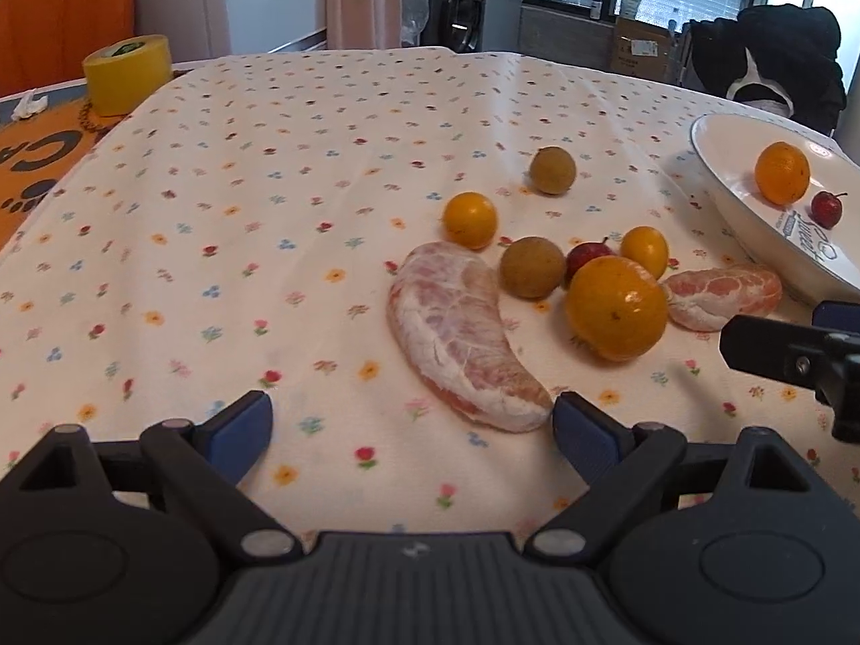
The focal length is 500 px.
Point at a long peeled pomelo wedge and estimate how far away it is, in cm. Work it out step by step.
Position in the image: (465, 343)
Edge pixels: (411, 368), (503, 326)
Apparent size = √((503 − 411)² + (368 − 326)²) = 101 px
Actual size ≈ 3.6 cm
Distance from the camera = focal length × actual size / apparent size = 500 × 3.6 / 101 = 17.8 cm
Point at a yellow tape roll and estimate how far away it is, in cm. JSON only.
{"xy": [128, 73], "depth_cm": 33.3}
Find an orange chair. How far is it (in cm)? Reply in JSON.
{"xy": [65, 14], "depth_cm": 70.7}
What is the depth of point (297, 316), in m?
0.189
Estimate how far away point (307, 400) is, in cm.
16.2
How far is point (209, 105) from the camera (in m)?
0.335
